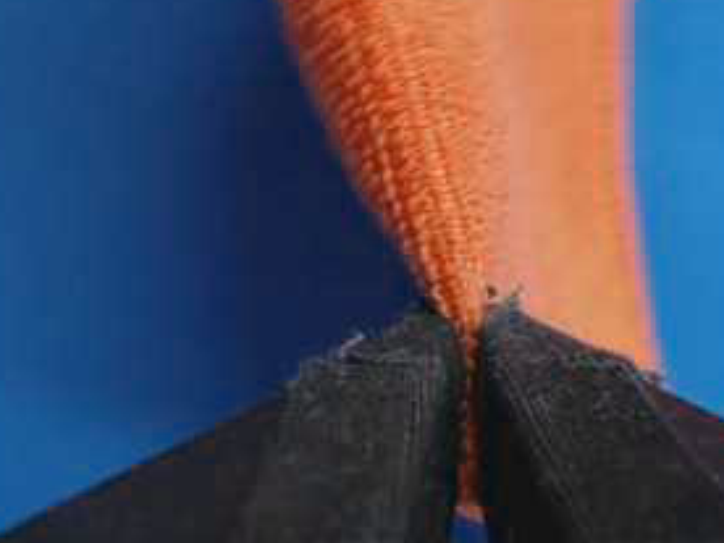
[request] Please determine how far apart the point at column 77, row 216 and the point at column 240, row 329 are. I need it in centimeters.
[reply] ~3.7 cm
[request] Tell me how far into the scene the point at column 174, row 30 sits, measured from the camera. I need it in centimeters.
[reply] ~31.8 cm
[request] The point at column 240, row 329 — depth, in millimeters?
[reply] ~306 mm
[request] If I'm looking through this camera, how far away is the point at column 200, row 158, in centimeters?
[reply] ~31.2 cm
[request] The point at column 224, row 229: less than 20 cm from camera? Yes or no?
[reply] No
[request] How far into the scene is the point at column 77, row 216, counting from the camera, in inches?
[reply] ~12.2 in
